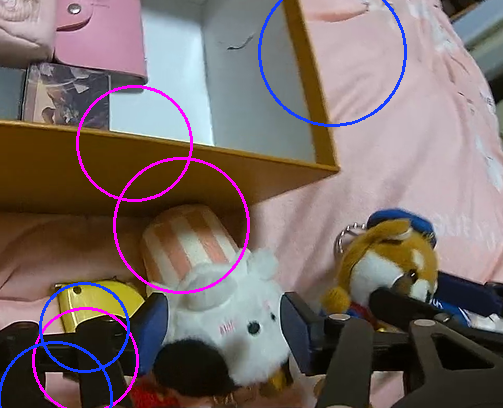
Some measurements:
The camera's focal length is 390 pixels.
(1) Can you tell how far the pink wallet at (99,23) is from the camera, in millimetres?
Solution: The camera is 243 mm from the pink wallet at (99,23).
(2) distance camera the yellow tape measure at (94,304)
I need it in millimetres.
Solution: Roughly 200 mm.
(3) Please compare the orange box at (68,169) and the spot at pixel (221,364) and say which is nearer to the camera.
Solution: The orange box at (68,169) is closest.
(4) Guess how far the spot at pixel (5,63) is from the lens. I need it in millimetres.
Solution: Roughly 188 mm from the viewpoint.
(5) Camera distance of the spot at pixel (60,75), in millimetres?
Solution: Approximately 212 mm.
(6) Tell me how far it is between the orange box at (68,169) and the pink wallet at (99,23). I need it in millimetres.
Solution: My estimate is 152 mm.
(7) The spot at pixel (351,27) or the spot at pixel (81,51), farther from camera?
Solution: The more distant is the spot at pixel (351,27).
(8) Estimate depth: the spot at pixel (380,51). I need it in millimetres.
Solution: Depth: 377 mm.
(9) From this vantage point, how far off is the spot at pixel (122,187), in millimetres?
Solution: Estimated at 182 mm.
